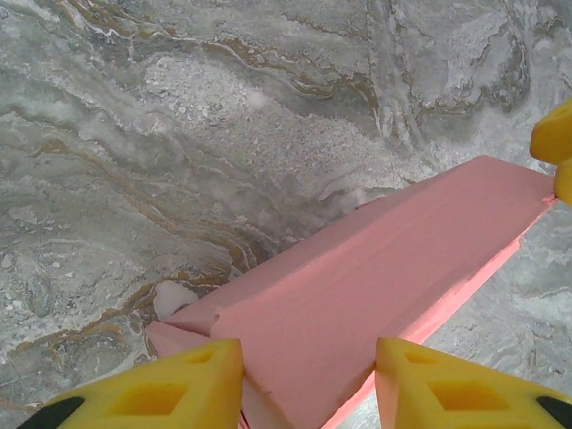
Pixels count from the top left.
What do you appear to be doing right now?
I seem to be handling or folding a pink box.
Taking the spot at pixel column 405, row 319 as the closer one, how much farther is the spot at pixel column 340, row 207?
The spot at pixel column 340, row 207 is farther by 0.152 metres.
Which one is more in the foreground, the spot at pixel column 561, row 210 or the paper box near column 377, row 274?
The paper box near column 377, row 274 is the nearer one.
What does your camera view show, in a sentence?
It shows a pink box-like object on a grey marbled surface, with yellow gripper fingers at the bottom and another yellow shape at the right edge.
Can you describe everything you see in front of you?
A pink, folded, box-like object lies diagonally on a grey, marble-patterned surface with brown and white veins. The yellow fingers of my gripper reach in from the bottom edge, close to one end of the pink object. Another yellow shape is partly visible at the right edge, touching the object's far end.
